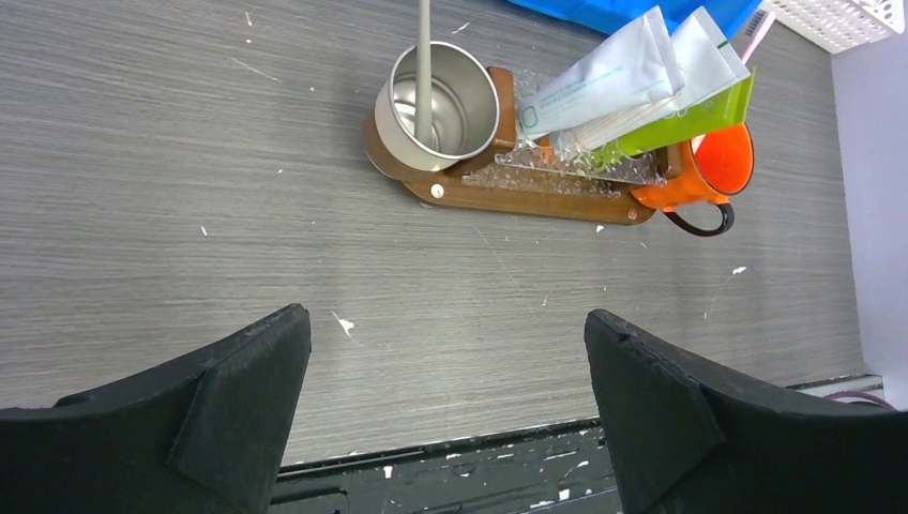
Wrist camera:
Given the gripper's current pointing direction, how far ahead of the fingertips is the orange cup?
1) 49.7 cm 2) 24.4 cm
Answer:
2)
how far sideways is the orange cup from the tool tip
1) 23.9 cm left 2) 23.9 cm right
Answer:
2)
